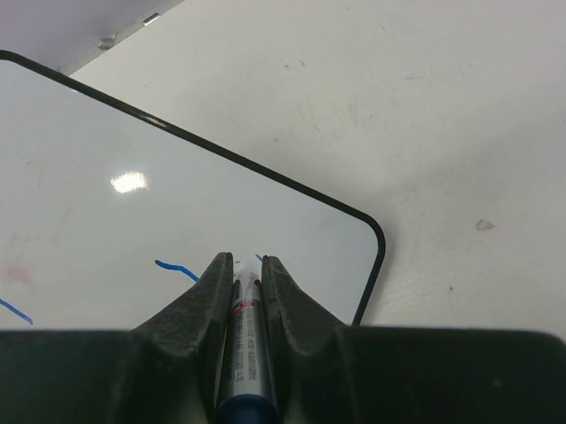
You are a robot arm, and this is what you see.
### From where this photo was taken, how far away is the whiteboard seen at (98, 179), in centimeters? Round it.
24 cm.

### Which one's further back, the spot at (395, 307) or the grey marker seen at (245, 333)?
The spot at (395, 307).

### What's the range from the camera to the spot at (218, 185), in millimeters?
259 mm.

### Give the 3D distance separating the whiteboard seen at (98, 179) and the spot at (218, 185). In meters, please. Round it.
0.07 m.

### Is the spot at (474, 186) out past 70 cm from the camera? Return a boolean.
False

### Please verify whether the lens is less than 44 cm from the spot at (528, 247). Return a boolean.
True

